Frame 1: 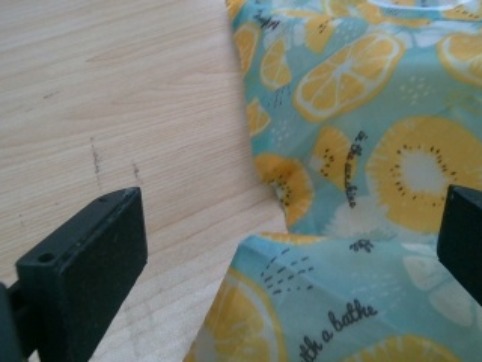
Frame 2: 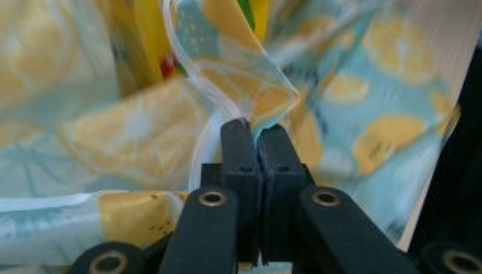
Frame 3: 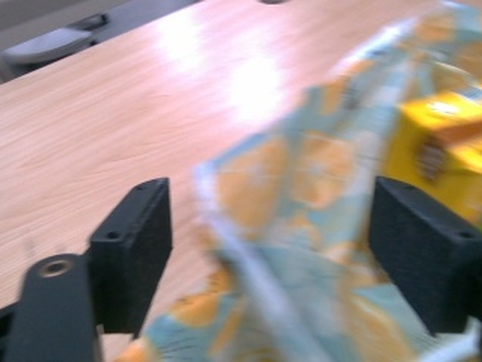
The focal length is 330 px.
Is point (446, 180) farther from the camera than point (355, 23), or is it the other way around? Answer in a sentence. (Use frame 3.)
My answer is point (355, 23).
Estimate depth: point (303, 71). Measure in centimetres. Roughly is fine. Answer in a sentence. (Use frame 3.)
The depth is 34 cm.
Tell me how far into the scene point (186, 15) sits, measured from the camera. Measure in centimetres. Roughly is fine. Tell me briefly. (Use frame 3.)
Maybe 47 cm.
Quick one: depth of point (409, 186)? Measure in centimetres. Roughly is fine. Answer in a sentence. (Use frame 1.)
The camera is 13 cm from point (409, 186).
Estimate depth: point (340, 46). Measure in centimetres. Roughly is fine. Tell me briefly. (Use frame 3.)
Somewhere near 37 cm.
